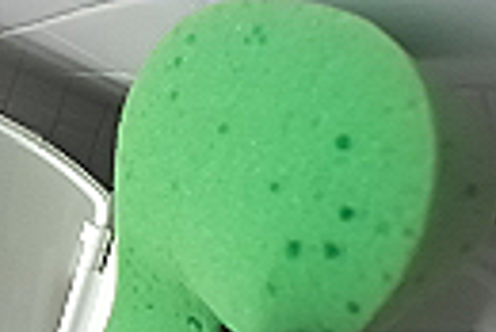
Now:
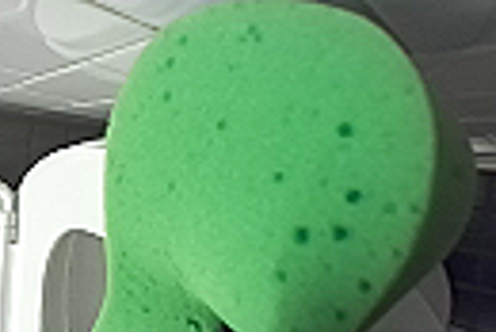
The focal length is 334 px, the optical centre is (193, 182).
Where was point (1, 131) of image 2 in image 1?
[75, 111]
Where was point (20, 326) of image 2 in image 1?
out of view
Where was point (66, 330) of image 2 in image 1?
out of view
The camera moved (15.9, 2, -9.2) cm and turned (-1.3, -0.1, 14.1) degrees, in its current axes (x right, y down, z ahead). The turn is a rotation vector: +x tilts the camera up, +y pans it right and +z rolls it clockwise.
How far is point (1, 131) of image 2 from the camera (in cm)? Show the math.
Match in image 1: (75, 111)
Lens distortion: small
With the camera's turn undone = (75, 111) rotated by (1.3, 0.1, -14.1) degrees = (60, 134)
Shift in x = 60 - 1 = 59 px
Pixels from centre = 60 - 193 = -133 px
Depth = (focal length * move right - pixels from centre * move ahead) / shift = (334 * 15.9 - (-133) * (-9.2)) / 59 = (5310.6 - 1223.6) / 59 = 4087 / 59 = 69.3 cm
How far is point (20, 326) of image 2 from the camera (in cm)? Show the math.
Match in image 1: out of view, so can't triangulate
Depth by eye ~ 40.1 cm
